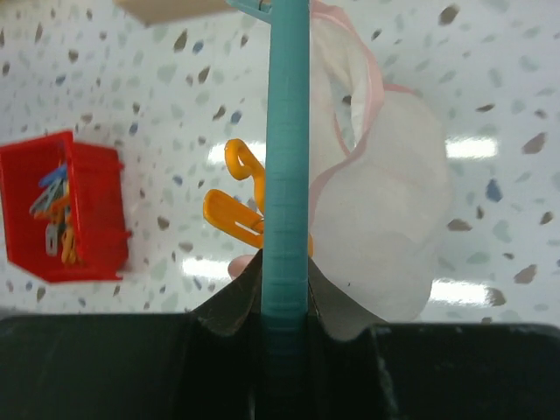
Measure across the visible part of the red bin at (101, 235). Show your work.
Physical size ≈ 18.4 cm
Opposite edges: (56, 133), (72, 281)
Size in pixels = √((72 − 56)² + (281 − 133)²) = 149 px
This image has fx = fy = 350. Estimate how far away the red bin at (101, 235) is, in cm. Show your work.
Depth = focal length × physical size / size in pixels = 350 × 18.4 / 149 = 43.2 cm
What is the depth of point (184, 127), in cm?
41.8
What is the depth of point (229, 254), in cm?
40.7
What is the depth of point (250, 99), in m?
0.390
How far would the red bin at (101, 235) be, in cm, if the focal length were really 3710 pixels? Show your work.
Depth = focal length × physical size / size in pixels = 3710 × 18.4 / 149 = 458.1 cm
